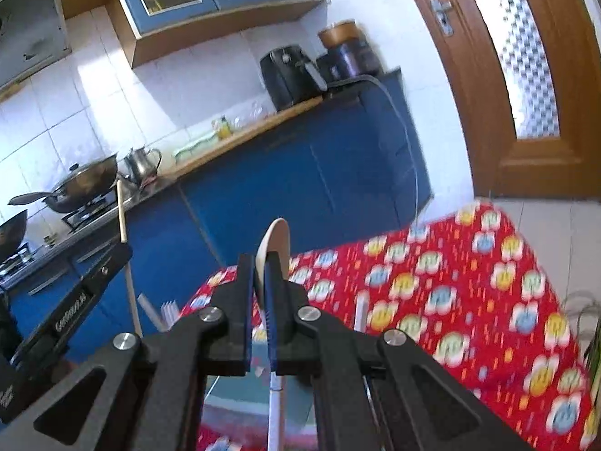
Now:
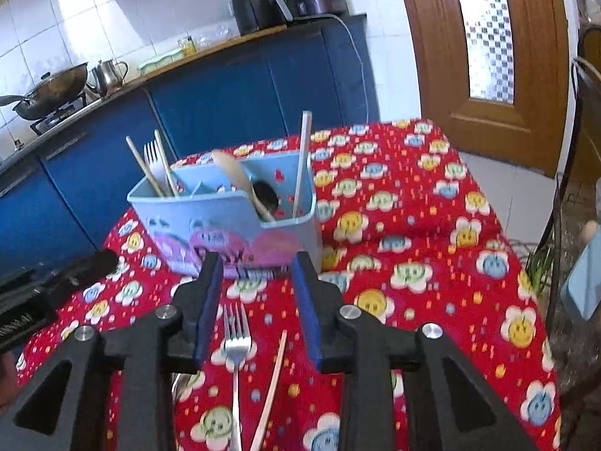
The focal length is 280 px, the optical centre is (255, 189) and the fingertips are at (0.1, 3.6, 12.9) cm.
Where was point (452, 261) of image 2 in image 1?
[521, 422]
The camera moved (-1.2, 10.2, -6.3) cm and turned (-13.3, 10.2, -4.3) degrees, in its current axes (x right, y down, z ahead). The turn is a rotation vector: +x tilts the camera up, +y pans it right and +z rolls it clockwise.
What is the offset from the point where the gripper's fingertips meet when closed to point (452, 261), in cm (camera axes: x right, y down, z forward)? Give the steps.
In image 1: (521, 422)
Lens distortion: too large to triangulate
Depth ≈ 20.9 cm
Right of the camera ≈ 18.5 cm
Down from the camera ≈ 6.8 cm
From the fingertips = (right, down, depth) - fingertips = (18.5, 6.8, 20.9) - (0.1, 3.6, 12.9) = (18.4, 3.2, 8.0) cm
Between the fingers? no
